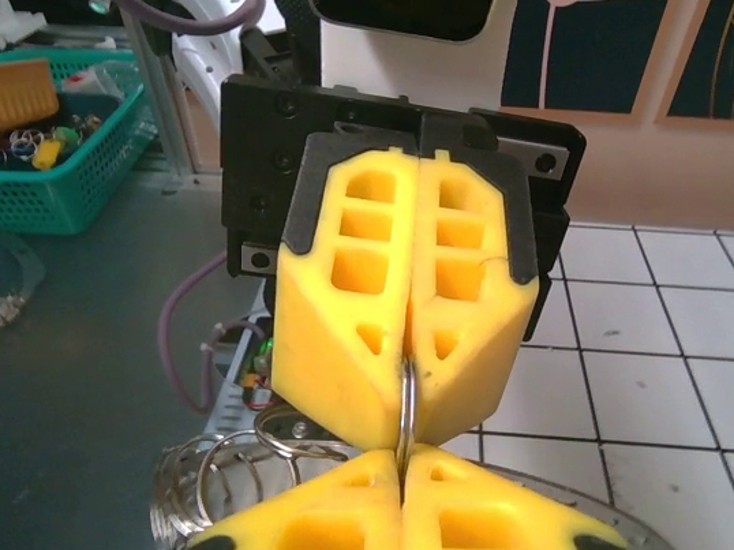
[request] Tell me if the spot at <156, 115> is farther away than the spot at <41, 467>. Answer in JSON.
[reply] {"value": true}
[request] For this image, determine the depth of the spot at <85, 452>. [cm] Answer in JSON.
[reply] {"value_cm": 44.8}
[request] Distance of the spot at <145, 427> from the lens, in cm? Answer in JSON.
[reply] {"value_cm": 46.5}
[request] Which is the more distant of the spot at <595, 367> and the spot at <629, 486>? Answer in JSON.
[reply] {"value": "spot at <595, 367>"}
